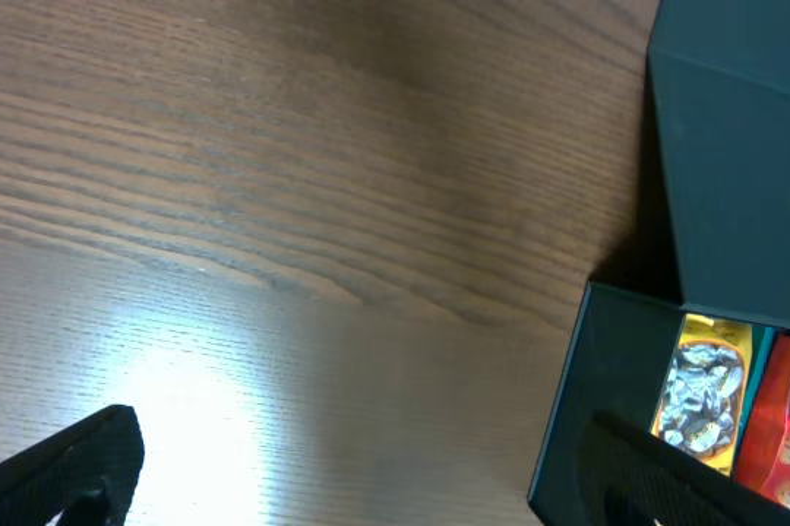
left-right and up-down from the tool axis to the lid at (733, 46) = right 27 cm, up 6 cm
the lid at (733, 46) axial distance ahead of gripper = 30 cm
